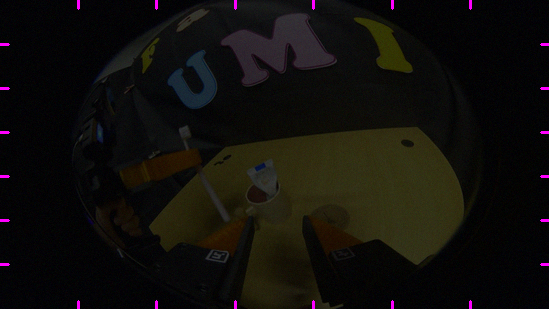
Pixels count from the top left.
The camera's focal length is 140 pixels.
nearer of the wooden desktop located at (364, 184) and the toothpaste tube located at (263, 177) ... toothpaste tube
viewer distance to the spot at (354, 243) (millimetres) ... 75
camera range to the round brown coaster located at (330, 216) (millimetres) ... 269
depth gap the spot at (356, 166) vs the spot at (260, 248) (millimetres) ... 114
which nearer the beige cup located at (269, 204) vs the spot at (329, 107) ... beige cup located at (269, 204)
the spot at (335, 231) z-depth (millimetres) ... 99
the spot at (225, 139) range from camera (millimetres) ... 761
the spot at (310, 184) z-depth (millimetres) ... 381
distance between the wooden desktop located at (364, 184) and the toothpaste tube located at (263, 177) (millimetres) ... 260
